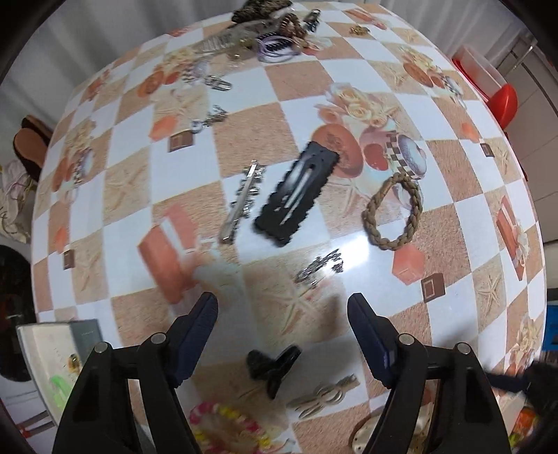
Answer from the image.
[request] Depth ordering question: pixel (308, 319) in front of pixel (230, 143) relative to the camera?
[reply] Yes.
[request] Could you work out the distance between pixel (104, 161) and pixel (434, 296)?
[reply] approx 34.4cm
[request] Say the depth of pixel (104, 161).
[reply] Its depth is about 16.4cm.
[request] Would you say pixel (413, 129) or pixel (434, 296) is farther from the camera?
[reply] The more distant is pixel (413, 129).
